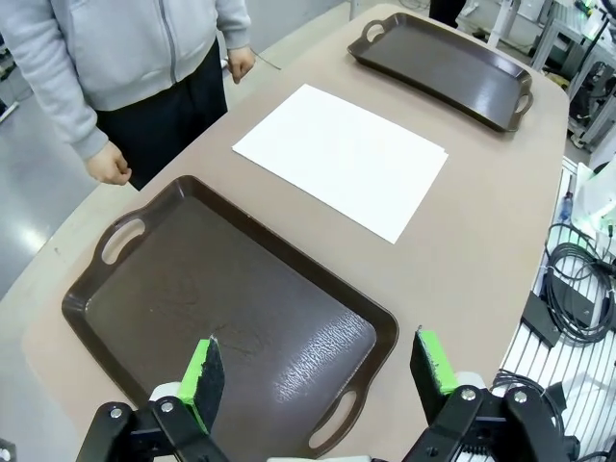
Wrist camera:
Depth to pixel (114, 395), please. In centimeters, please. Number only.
37.8
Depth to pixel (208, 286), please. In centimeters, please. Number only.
44.6
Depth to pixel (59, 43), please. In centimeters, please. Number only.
43.3
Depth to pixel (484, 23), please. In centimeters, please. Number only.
249.8
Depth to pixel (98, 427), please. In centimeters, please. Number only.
7.4
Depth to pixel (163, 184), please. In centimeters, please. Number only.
52.6
